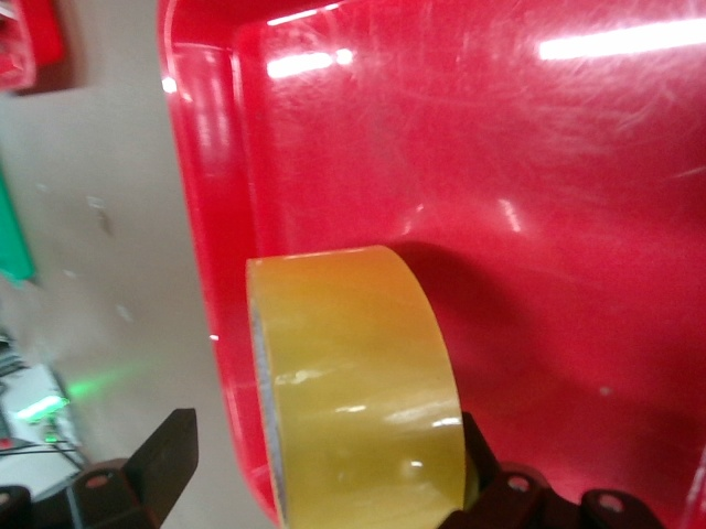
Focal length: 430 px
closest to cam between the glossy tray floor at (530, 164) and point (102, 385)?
the glossy tray floor at (530, 164)
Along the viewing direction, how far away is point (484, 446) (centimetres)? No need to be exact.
12 cm
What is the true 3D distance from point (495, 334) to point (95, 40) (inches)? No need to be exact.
14 in
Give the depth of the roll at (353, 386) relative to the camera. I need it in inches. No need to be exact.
4 in
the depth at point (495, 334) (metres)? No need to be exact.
0.16 m
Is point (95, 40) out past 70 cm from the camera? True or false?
false
